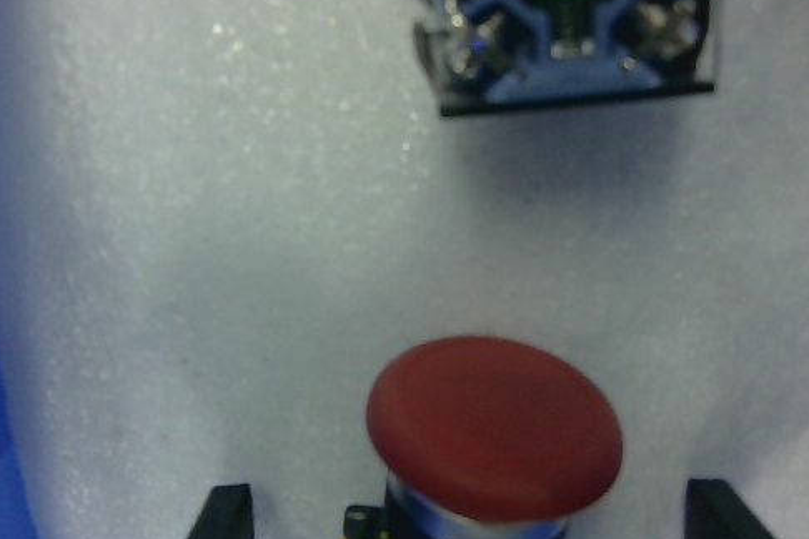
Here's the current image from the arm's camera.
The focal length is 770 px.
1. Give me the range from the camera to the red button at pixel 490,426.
4.9 in, roughly.
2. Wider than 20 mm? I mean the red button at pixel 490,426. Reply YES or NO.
YES
